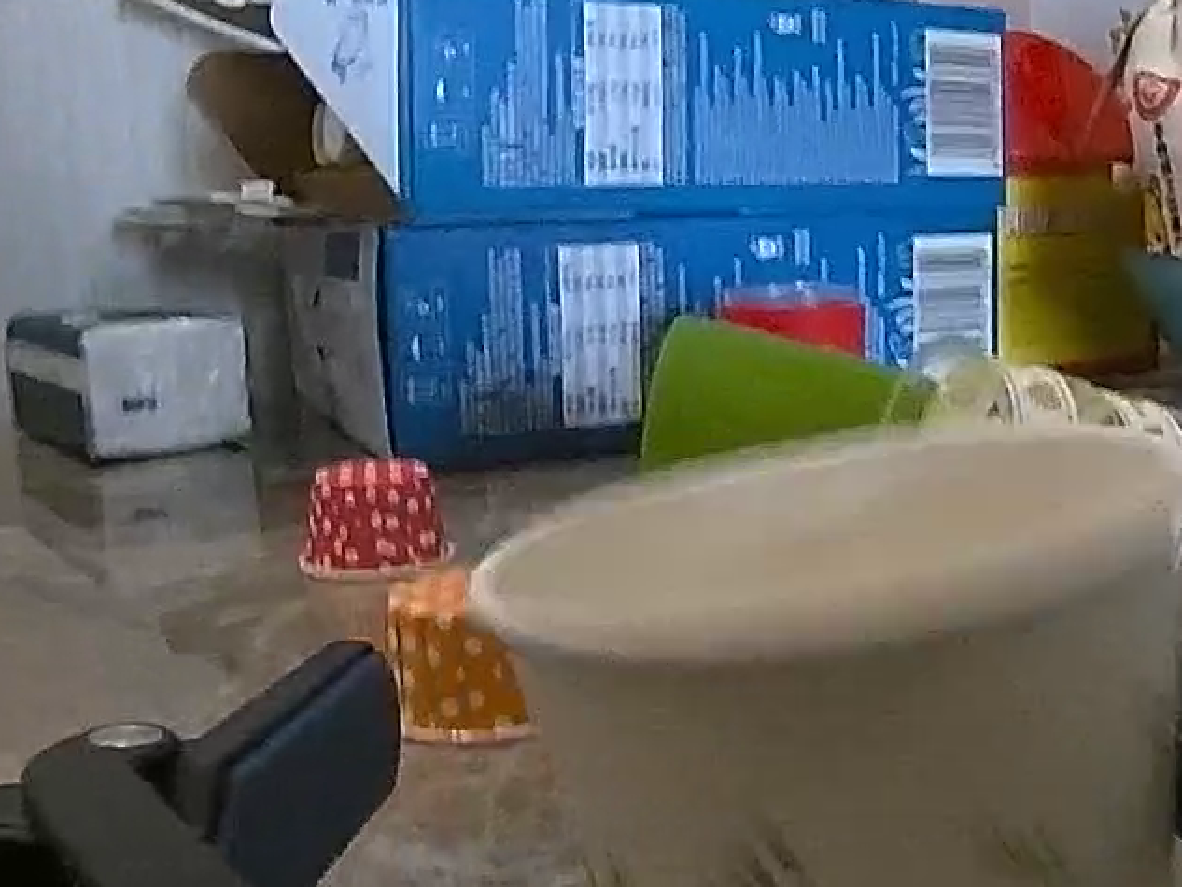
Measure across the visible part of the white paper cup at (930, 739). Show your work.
Physical size ≈ 5.6 cm
Endpoints: (537, 719), (1174, 752)
Size in the image = √((1174 - 537)² + (752 - 719)²) = 638 px
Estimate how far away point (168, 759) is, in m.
0.103
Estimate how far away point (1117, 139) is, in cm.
76.5
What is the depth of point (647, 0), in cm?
59.1
